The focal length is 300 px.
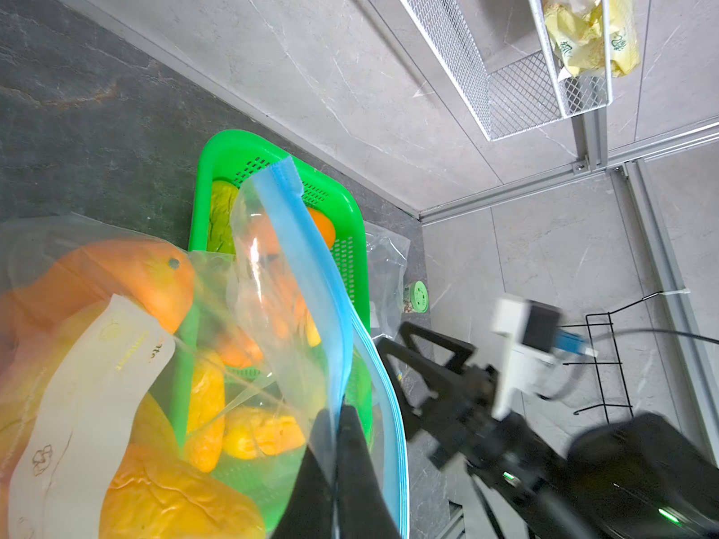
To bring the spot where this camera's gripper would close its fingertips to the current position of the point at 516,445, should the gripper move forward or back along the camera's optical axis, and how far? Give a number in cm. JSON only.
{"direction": "forward", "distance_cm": 15.7}

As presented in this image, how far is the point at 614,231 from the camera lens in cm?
71.3

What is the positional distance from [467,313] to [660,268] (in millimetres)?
396

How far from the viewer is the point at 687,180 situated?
64.9cm

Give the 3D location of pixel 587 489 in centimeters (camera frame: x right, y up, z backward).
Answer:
(15.6, -14.2, -22.7)

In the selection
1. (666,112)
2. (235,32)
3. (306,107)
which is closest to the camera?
(235,32)

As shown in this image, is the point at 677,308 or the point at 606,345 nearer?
the point at 677,308

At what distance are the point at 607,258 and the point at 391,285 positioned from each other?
50.3 centimetres

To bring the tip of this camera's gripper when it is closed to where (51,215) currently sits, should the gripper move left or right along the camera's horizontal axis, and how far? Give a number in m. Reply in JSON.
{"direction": "left", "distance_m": 0.276}

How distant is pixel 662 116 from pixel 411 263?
0.557 metres

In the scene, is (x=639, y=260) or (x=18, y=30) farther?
(x=639, y=260)

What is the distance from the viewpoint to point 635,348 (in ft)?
2.199

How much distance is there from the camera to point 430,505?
699 mm

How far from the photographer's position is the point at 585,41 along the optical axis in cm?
30.0

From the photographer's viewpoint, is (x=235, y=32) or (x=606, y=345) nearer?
(x=235, y=32)

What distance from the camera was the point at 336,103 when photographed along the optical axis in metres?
0.499

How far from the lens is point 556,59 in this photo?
13.45 inches

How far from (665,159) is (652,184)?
2.06 inches

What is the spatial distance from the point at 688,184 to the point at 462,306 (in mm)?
508

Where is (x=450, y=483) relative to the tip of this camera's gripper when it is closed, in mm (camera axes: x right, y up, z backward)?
(242, -483, -742)

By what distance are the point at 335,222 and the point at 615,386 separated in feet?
2.218

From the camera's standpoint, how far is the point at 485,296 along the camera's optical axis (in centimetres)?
86.2

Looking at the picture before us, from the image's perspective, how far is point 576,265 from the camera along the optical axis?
74.7 centimetres

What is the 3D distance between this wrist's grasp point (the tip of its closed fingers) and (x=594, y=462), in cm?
21.7

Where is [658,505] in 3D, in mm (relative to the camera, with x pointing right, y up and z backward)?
(175, -130, -197)

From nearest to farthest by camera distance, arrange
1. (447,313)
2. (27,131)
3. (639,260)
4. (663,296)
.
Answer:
(27,131), (663,296), (639,260), (447,313)

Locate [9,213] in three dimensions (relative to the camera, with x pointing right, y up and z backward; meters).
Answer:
(-0.300, 0.045, -0.233)
